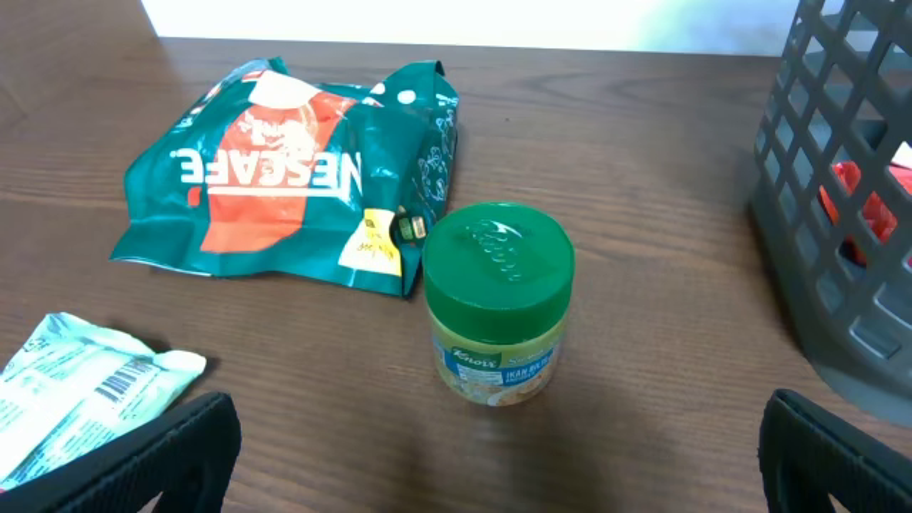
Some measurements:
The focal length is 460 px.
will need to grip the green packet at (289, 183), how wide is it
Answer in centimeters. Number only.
12.4
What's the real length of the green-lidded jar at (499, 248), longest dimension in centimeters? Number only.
9.9
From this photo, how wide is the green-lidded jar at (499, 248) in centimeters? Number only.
5.9
